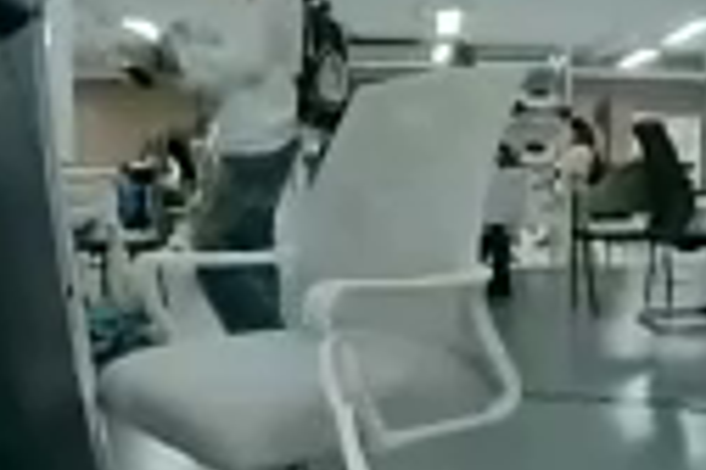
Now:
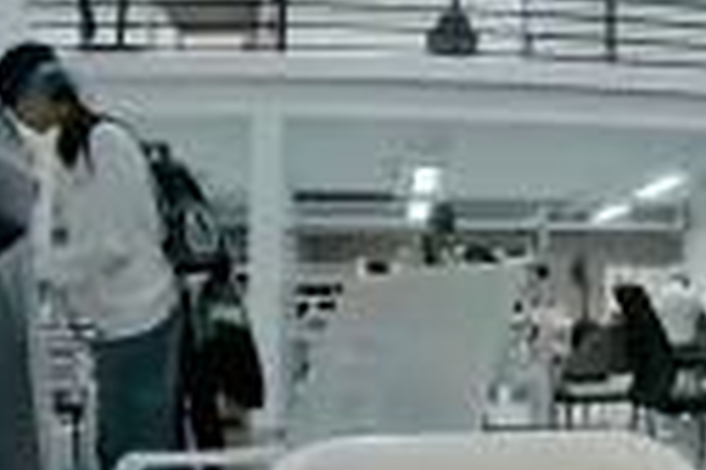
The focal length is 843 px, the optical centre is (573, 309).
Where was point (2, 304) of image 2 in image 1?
[14, 88]
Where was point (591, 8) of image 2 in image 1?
out of view
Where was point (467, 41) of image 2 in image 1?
out of view
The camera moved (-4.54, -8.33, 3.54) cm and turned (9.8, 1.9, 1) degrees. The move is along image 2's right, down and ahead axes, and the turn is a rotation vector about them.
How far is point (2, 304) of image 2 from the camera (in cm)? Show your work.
Match in image 1: (14, 88)
Lens distortion: too large to triangulate
Depth ≈ 75.4 cm
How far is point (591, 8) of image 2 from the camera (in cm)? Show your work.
Match in image 1: out of view, so can't triangulate
Depth ≈ 608.8 cm
